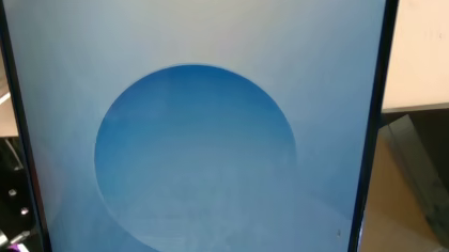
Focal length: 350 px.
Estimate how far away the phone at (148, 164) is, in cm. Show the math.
Physical span ≈ 7.5 cm
Edge pixels: (28, 164), (370, 164)
Span in pixels = 370 - 28 = 342 px
Distance = focal length * physical span / span in pixels = 350 * 7.5 / 342 = 7.7 cm
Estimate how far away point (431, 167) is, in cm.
88.3
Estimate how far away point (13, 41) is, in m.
0.07
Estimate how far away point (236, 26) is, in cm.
6.7
